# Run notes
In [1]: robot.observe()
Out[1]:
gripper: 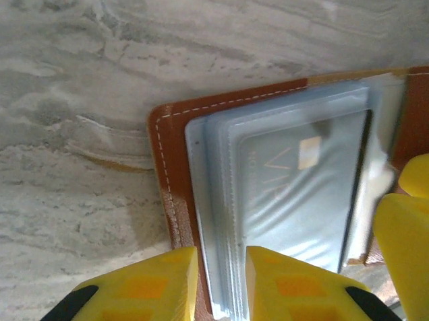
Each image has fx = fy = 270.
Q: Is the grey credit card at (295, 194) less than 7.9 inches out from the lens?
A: yep
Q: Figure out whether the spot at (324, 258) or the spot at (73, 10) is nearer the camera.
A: the spot at (73, 10)
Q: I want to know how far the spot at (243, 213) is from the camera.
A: 3.6 inches
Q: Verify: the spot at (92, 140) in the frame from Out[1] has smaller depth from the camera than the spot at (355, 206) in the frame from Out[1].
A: yep
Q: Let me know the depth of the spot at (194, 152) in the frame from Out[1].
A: 3.2 inches
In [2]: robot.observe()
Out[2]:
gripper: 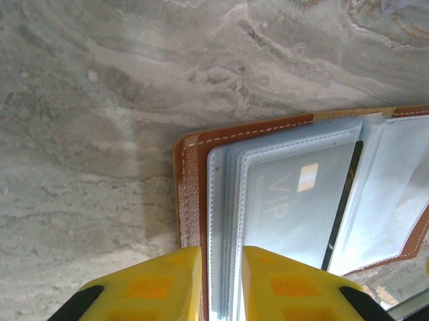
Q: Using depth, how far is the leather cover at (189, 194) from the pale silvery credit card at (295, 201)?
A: 1.7 inches
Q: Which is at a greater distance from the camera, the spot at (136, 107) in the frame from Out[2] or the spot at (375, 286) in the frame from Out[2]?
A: the spot at (375, 286) in the frame from Out[2]
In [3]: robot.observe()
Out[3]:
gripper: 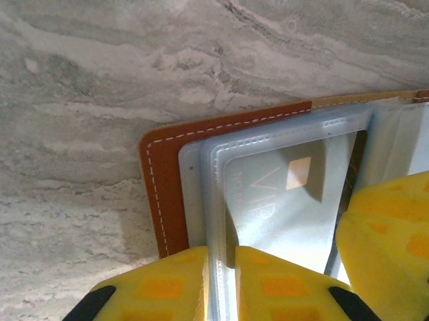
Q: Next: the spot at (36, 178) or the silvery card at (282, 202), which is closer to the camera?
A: the spot at (36, 178)
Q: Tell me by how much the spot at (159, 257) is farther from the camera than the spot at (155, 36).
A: 1.0 inches
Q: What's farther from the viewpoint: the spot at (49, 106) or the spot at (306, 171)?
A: the spot at (306, 171)
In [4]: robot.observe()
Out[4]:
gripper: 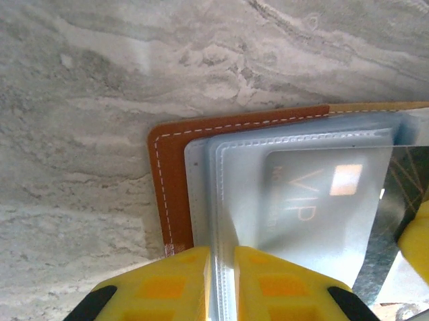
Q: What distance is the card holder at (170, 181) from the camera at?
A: 3.2 inches
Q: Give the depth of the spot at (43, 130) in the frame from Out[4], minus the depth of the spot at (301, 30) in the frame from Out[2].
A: -0.9 inches
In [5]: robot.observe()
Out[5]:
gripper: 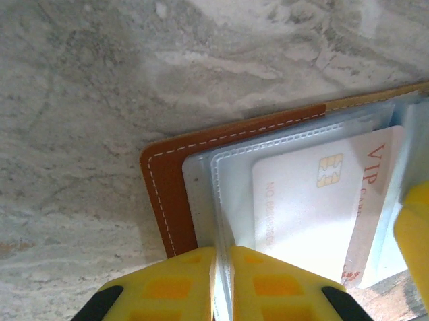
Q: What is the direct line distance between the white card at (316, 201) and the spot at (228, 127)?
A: 1.7 inches
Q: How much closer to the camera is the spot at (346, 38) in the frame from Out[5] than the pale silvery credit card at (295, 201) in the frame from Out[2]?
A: 1.1 inches
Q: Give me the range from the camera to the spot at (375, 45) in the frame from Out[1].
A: 4.0 inches
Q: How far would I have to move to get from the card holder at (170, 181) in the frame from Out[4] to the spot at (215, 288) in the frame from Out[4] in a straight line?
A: 1.9 inches
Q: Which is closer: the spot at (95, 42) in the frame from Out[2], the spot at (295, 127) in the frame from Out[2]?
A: the spot at (95, 42) in the frame from Out[2]
